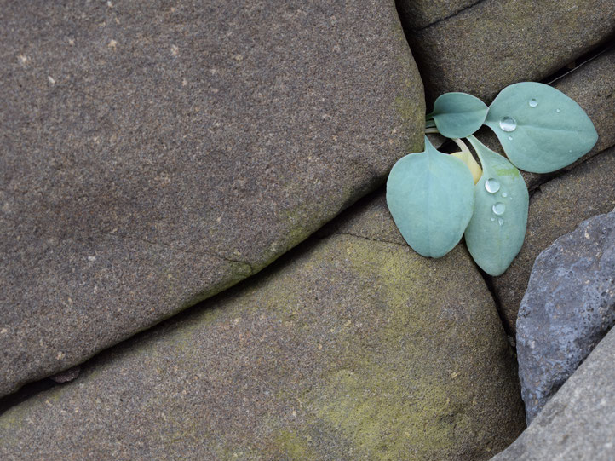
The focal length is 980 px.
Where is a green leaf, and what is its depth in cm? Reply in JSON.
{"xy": [497, 213], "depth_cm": 35.5}
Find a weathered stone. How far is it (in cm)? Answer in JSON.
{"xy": [580, 297], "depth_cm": 33.0}
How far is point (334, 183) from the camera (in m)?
0.338
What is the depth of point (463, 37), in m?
0.355
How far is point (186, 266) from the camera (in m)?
0.330
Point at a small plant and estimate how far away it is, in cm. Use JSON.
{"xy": [491, 181], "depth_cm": 35.6}
